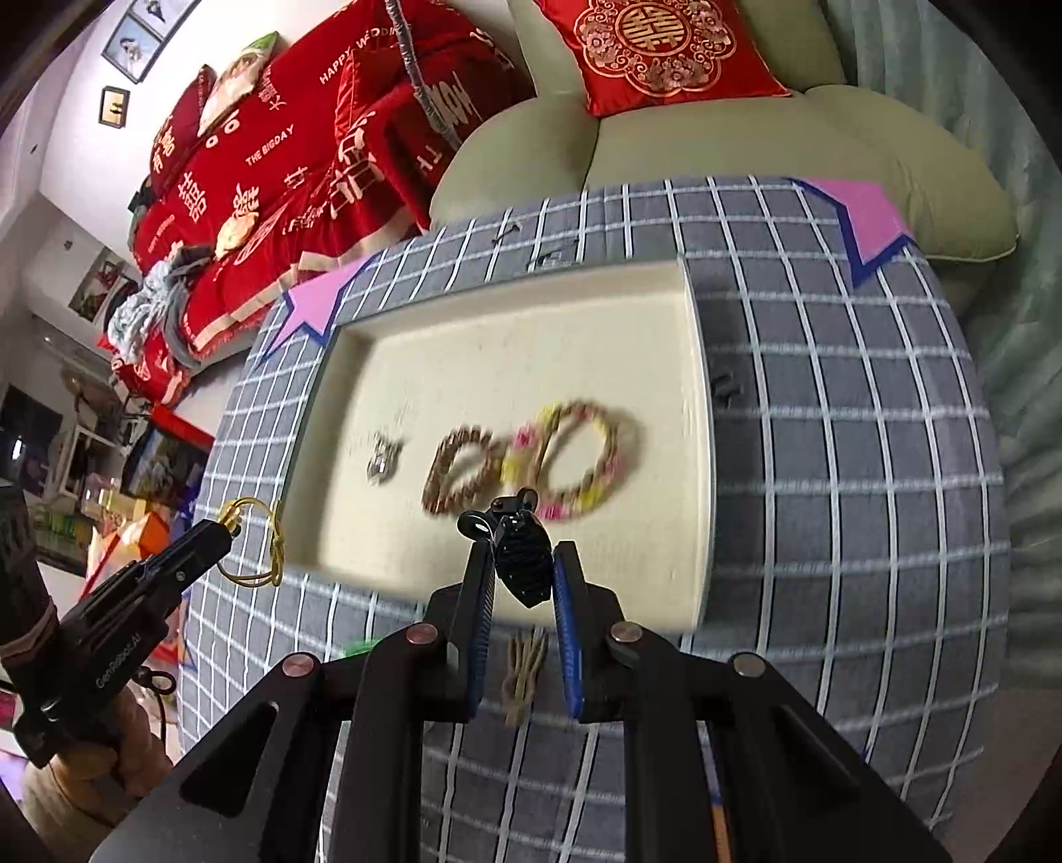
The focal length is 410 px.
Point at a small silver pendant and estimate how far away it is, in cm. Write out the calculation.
Position in the image: (385, 459)
Opposite edges: (377, 485), (389, 439)
Span in pixels = √((389 - 377)² + (485 - 439)²) = 48 px
Actual span ≈ 3.4 cm
Depth = focal length · actual span / span in pixels = 410 · 3.4 / 48 = 29.0 cm
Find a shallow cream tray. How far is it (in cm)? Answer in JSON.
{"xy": [614, 336], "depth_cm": 25.1}
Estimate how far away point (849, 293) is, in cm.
19.5
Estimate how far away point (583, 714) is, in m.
0.062
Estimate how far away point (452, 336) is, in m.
0.307
